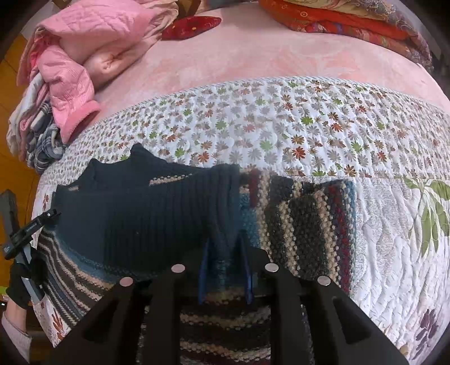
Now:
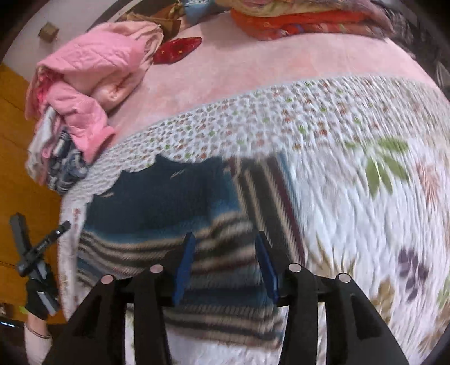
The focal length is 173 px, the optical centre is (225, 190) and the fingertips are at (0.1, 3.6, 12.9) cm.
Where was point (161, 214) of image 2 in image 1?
[135, 235]
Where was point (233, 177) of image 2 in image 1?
[255, 205]
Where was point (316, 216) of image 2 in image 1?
[366, 280]
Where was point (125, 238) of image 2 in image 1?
[83, 255]
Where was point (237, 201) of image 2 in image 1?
[259, 244]
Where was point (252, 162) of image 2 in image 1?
[288, 183]
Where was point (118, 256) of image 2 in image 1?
[72, 280]
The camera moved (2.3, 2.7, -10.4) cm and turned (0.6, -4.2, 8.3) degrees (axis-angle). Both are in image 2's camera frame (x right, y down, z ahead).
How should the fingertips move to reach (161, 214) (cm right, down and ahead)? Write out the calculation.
In image 1: (135, 235)
Lens distortion: too large to triangulate
Depth by eye ≈ 25.7 cm
Right of the camera ≈ -10.0 cm
Down from the camera ≈ 3.7 cm
Offset = (right, down, depth) - fingertips = (-10.0, 3.7, 25.7) - (0.1, 3.6, 12.9) = (-10.1, 0.1, 12.8) cm
Would closing now pinch that exact spot? no
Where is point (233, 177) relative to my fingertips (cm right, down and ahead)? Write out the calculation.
In image 1: (255, 205)
Lens distortion: small
With the camera's turn undone = (255, 205) rotated by (-0.6, 4.2, -8.3) degrees = (270, 202)
Shift in x = 270 - 233 = 37 px
Pixels from centre = 270 - 225 = 45 px
Depth = (focal length × move right - pixels from centre × move ahead) / shift = (173 × 2.3 - 45 × (-10.4)) / 37 = (397.9 - (-468)) / 37 = 865.9 / 37 = 23.4 cm
Right of the camera = (x - centre x) × depth / focal length = (233 - 225) × 23.4 / 173 = 1.1 cm
Down from the camera = (y - centre y) × depth / focal length = (177 - 190) × 23.4 / 173 = -1.8 cm
Offset = (right, down, depth) - fingertips = (1.1, -1.8, 23.4) - (0.1, 3.6, 12.9) = (1.0, -5.4, 10.5) cm
Would closing now pinch that exact spot? no
